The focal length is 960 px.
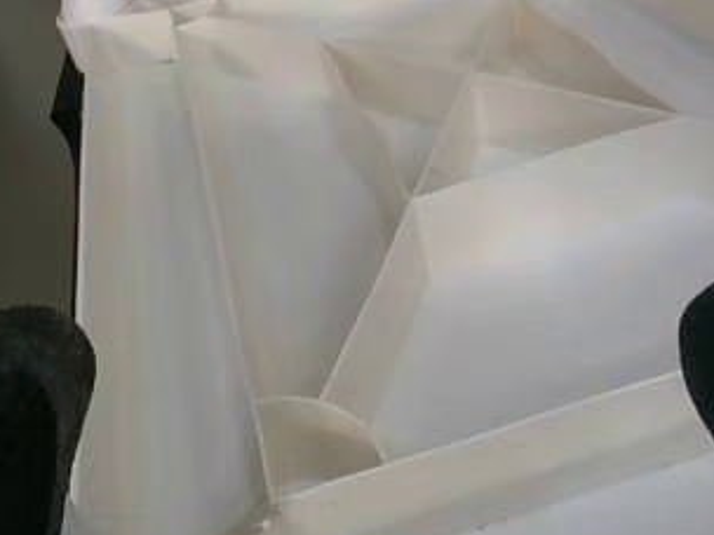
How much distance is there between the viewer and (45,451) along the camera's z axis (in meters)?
0.086

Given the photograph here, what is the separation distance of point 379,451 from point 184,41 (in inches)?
13.40

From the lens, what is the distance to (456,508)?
0.835 feet

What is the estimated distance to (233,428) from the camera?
0.937ft

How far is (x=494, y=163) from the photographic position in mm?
391

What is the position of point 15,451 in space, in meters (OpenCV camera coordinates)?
(-0.028, 0.015, 0.079)

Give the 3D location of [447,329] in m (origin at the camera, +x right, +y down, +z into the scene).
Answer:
(0.031, 0.022, 0.335)

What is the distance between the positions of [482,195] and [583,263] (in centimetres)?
4.3

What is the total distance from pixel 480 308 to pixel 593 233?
5.2 centimetres

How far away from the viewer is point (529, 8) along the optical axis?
1.507 ft

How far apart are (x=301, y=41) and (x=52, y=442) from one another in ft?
1.367

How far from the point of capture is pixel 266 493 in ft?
0.833

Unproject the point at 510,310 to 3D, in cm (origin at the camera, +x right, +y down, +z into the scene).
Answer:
(5.3, 1.5, 33.7)

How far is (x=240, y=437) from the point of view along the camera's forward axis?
0.923ft

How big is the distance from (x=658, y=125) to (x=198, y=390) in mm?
186

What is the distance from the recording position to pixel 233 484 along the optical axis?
266 millimetres

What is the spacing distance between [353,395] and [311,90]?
8.91 inches

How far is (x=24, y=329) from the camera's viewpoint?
0.289 feet
